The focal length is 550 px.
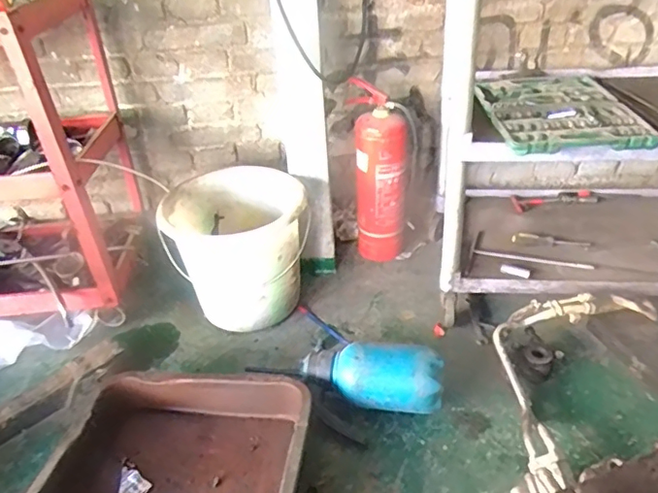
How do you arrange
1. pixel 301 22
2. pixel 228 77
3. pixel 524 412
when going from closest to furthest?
pixel 524 412, pixel 301 22, pixel 228 77

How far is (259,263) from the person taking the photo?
123.4 cm

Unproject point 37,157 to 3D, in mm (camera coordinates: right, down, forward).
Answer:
(-604, -184, 1158)

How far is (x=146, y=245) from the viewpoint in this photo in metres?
1.510

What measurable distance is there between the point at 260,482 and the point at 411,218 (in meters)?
0.833

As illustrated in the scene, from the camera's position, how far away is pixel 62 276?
1.324m

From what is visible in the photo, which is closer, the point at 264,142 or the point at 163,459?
the point at 163,459

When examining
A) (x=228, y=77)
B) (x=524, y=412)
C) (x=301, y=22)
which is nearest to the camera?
(x=524, y=412)

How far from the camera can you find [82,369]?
3.651ft

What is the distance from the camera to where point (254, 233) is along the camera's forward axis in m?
1.212

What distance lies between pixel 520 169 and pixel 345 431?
0.949 metres

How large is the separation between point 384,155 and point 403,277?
33.1 cm

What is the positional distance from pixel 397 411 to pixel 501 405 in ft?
0.680

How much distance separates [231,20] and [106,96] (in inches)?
14.18

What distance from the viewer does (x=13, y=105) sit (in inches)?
54.13

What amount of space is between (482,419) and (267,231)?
0.587 metres

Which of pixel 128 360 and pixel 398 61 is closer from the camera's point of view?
pixel 128 360

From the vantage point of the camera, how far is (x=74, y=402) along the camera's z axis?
3.725 feet

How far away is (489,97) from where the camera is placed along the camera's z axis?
1207 millimetres

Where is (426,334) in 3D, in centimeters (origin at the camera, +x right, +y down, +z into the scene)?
(22.8, 20.6, 128.7)

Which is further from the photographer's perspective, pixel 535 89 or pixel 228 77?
pixel 228 77

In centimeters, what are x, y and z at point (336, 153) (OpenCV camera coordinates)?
(2.0, -25.6, 153.7)

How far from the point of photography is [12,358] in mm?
1323
